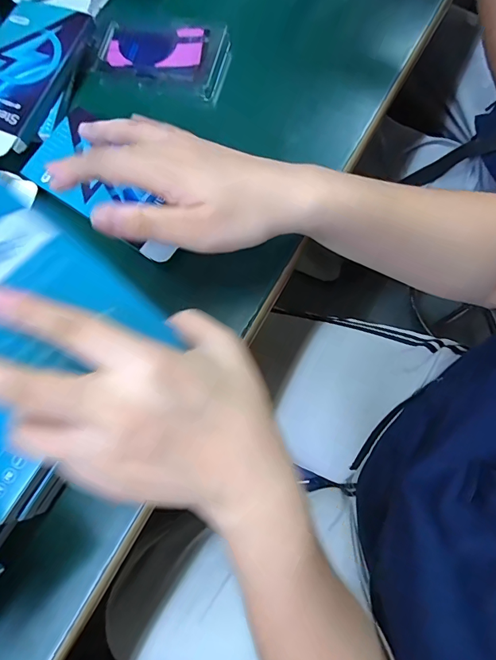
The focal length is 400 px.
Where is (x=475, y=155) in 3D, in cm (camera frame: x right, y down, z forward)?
(29.4, -22.6, 51.3)

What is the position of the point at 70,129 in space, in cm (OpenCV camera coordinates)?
(-15.1, -17.1, 34.0)

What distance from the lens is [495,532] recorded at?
212 mm

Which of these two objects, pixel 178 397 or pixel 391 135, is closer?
pixel 178 397

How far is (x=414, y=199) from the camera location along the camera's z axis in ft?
0.94

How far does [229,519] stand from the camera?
0.20 m

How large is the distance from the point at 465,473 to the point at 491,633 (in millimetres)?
80

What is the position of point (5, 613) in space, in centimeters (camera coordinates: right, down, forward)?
(-15.8, 18.5, 25.6)

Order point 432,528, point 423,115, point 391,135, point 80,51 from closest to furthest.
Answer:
point 432,528, point 80,51, point 391,135, point 423,115

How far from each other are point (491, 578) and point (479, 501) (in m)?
0.04

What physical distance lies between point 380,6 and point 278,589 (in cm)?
57.6

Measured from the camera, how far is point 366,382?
0.49 metres

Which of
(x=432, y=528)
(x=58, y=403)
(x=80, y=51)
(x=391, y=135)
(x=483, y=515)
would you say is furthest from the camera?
(x=391, y=135)

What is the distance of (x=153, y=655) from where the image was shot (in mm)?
446

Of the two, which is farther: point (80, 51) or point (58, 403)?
point (80, 51)

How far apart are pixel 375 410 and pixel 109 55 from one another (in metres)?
0.47

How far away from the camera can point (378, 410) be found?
47.8 centimetres

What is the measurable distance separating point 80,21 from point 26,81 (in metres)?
0.08

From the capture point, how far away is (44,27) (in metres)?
0.36

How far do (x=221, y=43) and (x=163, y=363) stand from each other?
335 mm

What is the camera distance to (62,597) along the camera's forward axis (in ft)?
0.92

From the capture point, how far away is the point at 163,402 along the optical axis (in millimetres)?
180

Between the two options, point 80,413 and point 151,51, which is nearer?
point 80,413
